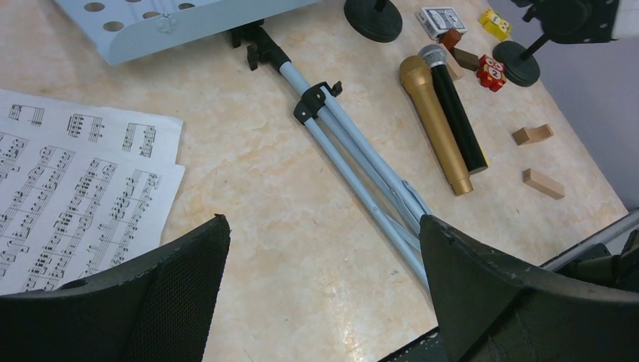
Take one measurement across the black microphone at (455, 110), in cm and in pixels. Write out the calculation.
Real size ≈ 22.5 cm
Opposite edges: (428, 45), (481, 170)
Size in pixels = √((481 - 428)² + (170 - 45)²) = 136 px
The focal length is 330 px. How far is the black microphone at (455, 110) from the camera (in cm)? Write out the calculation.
Depth = focal length · real size / size in pixels = 330 · 22.5 / 136 = 54.6 cm
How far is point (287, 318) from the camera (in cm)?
34.0
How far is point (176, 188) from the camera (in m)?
0.348
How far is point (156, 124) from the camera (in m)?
0.367
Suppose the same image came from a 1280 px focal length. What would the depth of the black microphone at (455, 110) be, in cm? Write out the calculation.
Depth = focal length · real size / size in pixels = 1280 · 22.5 / 136 = 211.8 cm
